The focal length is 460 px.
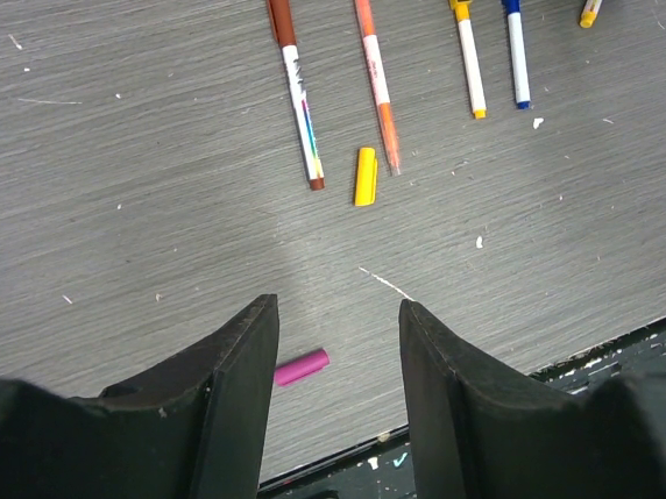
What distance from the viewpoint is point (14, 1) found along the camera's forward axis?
0.290 metres

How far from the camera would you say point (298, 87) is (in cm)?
31.4

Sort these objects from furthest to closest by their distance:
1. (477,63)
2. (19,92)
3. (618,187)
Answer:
(618,187), (477,63), (19,92)

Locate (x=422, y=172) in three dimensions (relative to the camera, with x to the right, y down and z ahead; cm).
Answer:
(6.7, -5.7, 34.0)

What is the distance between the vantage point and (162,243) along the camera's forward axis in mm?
310

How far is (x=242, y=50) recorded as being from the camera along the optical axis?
1.033 feet

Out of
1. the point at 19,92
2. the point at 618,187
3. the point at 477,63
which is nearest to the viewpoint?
the point at 19,92

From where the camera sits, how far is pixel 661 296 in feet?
1.250

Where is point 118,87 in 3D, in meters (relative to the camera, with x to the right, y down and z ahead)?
(-0.141, -0.107, 0.302)

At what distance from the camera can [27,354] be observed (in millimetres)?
298

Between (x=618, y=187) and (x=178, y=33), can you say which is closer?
(x=178, y=33)

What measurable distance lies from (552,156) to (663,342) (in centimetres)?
19.1

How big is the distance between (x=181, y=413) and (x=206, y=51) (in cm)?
30.3

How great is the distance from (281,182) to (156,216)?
8.7cm

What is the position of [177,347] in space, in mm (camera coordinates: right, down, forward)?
(-106, 67, 314)

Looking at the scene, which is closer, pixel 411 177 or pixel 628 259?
pixel 411 177

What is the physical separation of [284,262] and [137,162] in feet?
0.389

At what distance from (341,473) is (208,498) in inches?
11.46

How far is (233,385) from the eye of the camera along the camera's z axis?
87 mm

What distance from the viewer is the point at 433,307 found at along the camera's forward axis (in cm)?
34.5

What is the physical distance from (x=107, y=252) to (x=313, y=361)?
157 mm

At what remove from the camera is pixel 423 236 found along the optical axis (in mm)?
342
